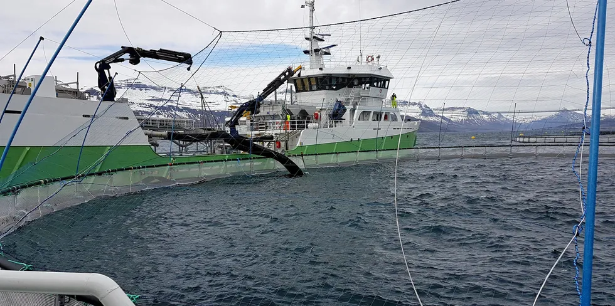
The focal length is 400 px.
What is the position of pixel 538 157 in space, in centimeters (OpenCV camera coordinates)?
(1469, 26, 2550)

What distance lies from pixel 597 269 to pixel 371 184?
1019cm

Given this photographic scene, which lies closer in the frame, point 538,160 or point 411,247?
point 411,247

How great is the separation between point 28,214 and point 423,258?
323 inches

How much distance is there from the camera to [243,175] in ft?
58.9

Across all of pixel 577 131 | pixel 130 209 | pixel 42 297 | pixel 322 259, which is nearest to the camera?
pixel 42 297

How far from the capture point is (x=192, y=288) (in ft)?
19.1

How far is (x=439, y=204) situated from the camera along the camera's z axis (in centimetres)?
1211

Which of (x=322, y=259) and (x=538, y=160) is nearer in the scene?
(x=322, y=259)

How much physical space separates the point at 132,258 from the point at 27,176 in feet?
17.9

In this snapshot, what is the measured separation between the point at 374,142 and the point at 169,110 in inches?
543

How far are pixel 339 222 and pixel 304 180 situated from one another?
7.53 meters

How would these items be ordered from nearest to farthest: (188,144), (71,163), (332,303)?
(332,303), (71,163), (188,144)

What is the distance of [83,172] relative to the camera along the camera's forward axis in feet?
42.5

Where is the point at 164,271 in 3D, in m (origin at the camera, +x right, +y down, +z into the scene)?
(-2.30, 1.91, 6.47)

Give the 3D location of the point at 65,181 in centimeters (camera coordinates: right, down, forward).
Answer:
(-624, 74, 1036)

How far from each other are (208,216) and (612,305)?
851cm

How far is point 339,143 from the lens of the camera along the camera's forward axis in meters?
24.9

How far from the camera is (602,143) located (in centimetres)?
2906

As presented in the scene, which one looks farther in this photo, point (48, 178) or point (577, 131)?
point (577, 131)

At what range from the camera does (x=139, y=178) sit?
14.2 meters

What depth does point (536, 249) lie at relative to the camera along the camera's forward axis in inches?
291

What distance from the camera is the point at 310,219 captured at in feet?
33.5
